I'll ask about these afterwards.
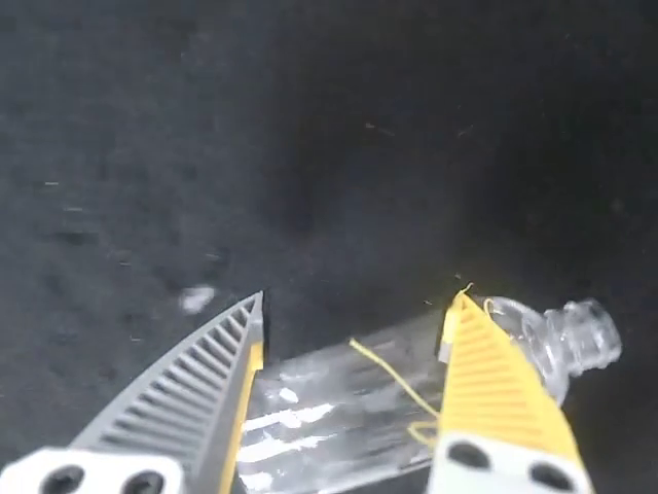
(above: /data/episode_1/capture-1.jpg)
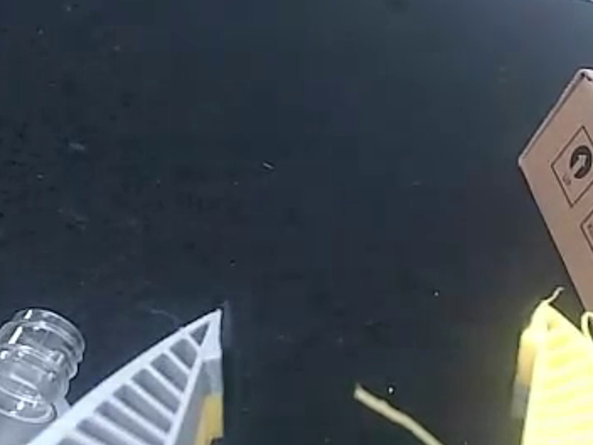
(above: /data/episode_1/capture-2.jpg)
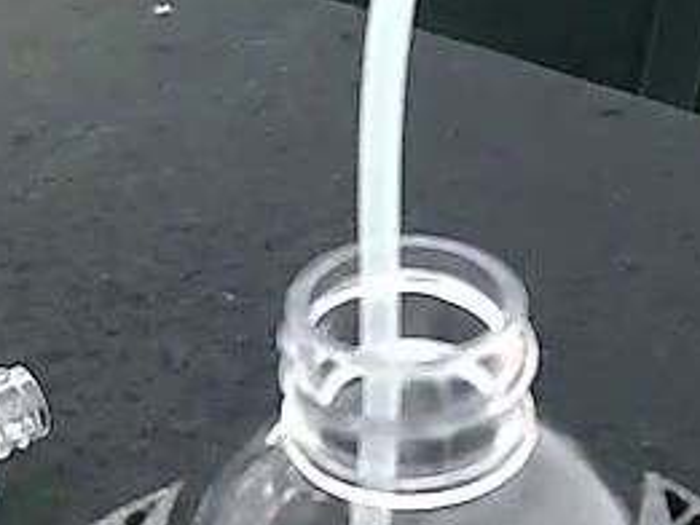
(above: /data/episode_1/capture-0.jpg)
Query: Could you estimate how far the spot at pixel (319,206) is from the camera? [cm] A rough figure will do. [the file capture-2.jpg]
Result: 32
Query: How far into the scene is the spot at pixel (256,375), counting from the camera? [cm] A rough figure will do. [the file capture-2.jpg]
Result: 26
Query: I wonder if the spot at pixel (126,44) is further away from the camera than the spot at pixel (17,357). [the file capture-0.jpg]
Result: Yes
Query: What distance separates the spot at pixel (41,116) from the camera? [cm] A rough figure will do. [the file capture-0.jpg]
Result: 43
